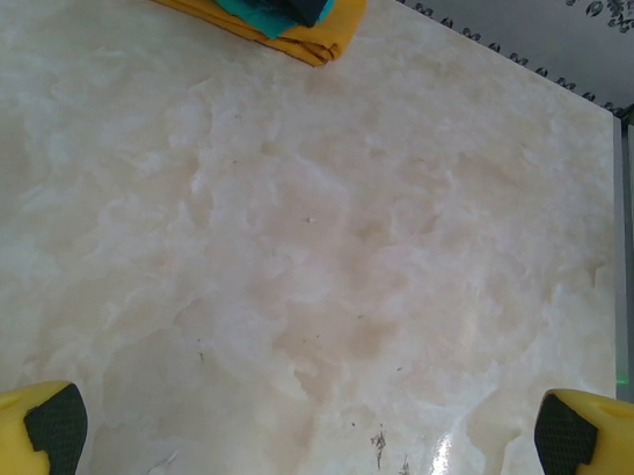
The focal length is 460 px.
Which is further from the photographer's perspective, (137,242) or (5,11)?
(5,11)

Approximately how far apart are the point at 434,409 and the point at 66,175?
0.231m

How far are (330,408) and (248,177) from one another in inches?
5.55

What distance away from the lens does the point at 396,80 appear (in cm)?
37.1

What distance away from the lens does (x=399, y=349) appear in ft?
0.803

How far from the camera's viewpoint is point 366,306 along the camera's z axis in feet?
0.832

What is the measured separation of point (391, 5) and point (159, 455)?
417 millimetres

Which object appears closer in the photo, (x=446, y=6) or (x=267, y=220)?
(x=267, y=220)

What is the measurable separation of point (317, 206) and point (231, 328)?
0.311ft

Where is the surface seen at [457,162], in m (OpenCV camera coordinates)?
(0.103, -0.055, 0.339)

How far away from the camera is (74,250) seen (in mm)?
223

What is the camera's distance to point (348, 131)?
324mm

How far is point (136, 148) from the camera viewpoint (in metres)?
0.265

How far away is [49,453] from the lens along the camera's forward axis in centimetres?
8.2

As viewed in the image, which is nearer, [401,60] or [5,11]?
[5,11]

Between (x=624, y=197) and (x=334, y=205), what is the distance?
0.273 m

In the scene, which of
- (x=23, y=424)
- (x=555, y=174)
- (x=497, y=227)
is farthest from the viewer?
(x=555, y=174)

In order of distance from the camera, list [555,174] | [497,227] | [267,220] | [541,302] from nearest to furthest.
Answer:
1. [267,220]
2. [541,302]
3. [497,227]
4. [555,174]

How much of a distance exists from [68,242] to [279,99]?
17.1 centimetres

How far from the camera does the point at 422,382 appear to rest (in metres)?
0.238

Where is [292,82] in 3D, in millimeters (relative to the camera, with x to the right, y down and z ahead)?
(-18, -113, 335)

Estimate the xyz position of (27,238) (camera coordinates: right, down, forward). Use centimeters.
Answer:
(-14.3, 0.0, 22.0)

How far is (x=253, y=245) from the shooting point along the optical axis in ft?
0.833
